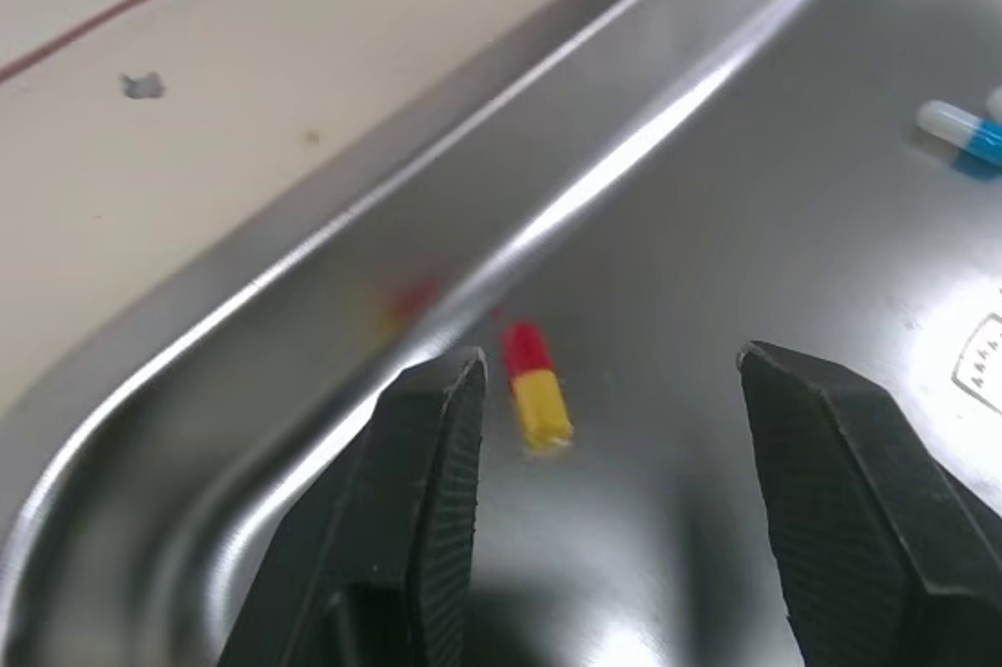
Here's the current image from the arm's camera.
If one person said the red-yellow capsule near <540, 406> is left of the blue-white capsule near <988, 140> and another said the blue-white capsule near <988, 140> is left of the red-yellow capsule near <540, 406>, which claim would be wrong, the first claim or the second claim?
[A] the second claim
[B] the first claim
[A] the second claim
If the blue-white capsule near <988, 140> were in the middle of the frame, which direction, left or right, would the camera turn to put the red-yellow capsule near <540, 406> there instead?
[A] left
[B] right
[A] left
